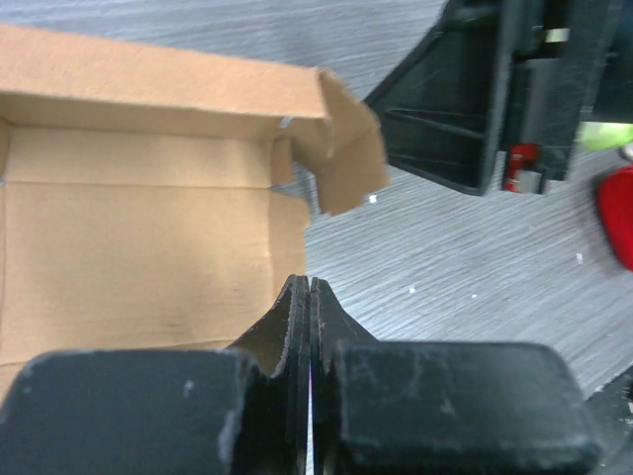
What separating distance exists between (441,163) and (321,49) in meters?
0.125

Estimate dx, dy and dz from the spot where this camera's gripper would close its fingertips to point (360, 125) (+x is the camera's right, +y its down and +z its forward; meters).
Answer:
(0.022, -0.067, 0.016)

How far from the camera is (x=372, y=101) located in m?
0.169

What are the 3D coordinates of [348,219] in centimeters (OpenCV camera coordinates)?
(1.9, -1.2, 23.5)

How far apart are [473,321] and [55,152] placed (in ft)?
0.849

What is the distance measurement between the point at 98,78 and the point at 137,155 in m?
0.085

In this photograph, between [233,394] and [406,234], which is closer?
[233,394]

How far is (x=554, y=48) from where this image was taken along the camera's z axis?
0.381 ft

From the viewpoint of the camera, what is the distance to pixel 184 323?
0.636 ft

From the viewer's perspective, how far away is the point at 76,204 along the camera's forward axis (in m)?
0.183

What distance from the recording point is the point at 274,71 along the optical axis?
13.5cm

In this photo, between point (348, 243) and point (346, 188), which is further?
point (348, 243)

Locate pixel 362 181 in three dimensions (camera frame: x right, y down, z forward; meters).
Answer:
(0.021, -0.026, 0.177)

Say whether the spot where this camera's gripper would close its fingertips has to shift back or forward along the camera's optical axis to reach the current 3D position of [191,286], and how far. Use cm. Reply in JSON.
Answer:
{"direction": "forward", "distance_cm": 4.8}

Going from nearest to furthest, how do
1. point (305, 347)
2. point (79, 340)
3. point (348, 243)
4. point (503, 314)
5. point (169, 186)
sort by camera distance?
point (305, 347), point (79, 340), point (169, 186), point (348, 243), point (503, 314)

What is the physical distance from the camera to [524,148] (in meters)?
0.135

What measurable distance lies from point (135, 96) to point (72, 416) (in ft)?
0.358

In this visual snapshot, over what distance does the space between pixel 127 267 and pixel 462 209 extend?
210mm

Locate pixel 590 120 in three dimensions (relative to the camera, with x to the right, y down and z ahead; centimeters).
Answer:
(9.5, -4.2, 13.4)

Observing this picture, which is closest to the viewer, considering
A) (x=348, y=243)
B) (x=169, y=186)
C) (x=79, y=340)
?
(x=79, y=340)

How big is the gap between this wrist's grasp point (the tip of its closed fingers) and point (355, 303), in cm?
8.6

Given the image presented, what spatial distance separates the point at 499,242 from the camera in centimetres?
27.5

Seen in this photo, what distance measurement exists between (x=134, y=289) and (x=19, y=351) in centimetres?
5.2

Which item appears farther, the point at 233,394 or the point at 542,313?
the point at 542,313

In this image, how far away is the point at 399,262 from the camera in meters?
0.243

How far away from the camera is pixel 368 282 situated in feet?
0.768

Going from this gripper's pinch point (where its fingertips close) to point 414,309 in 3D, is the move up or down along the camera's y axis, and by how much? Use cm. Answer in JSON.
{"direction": "down", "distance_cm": 2.5}
